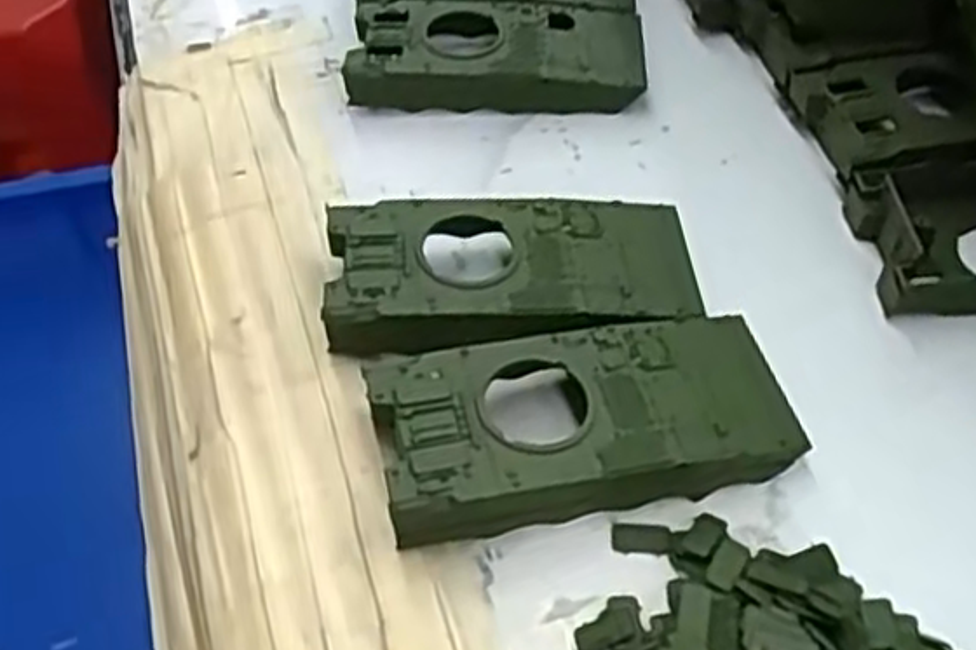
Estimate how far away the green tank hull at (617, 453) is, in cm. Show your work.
Edge pixels: (386, 475), (794, 410)
Physical size ≈ 10.5 cm
Size in the image = √((794 − 386)² + (475 − 410)²) = 413 px
Focal length ≈ 1100 px
Depth = focal length × physical size ÷ size in the image = 1100 × 10.5 ÷ 413 = 28.0 cm
